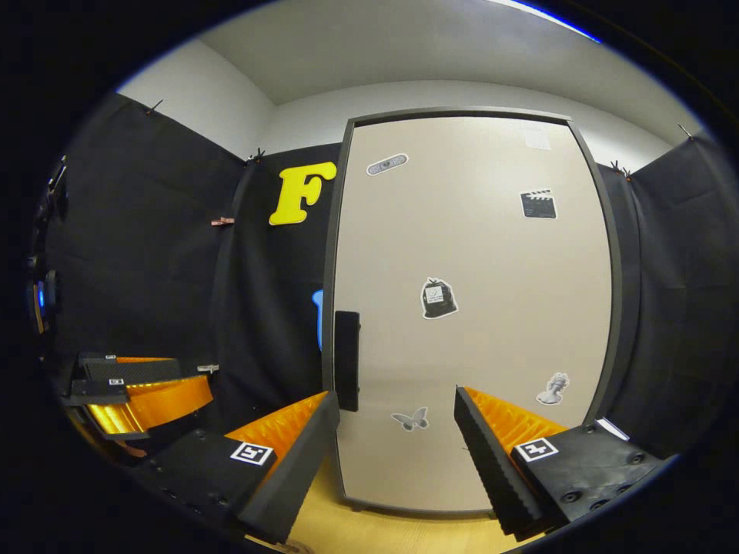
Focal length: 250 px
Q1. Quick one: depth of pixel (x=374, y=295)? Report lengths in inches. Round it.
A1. 12 in

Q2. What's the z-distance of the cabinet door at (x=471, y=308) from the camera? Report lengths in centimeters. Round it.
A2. 26 cm

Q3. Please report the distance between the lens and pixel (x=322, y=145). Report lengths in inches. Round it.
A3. 40 in

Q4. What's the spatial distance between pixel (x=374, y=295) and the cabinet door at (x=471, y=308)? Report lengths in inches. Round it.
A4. 5 in

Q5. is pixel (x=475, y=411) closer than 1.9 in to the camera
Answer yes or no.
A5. no

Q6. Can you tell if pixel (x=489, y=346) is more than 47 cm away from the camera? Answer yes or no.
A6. no

